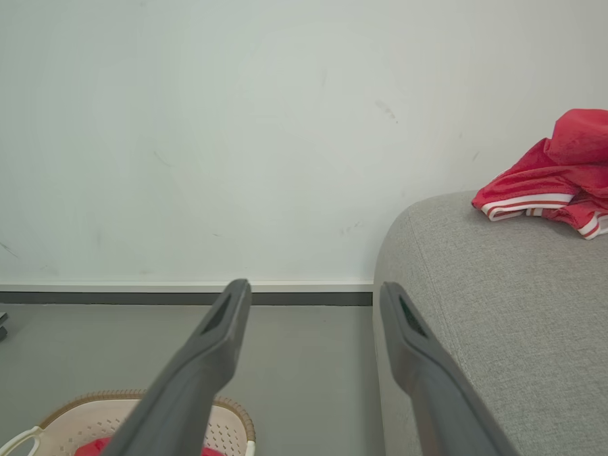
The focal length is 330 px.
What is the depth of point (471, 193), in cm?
45.5
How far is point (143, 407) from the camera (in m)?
0.07
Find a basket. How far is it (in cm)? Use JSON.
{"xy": [87, 421], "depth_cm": 45.7}
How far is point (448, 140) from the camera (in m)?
0.57
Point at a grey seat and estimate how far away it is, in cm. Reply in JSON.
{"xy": [594, 330], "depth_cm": 22.8}
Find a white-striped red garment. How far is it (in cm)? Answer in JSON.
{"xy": [604, 176], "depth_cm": 28.8}
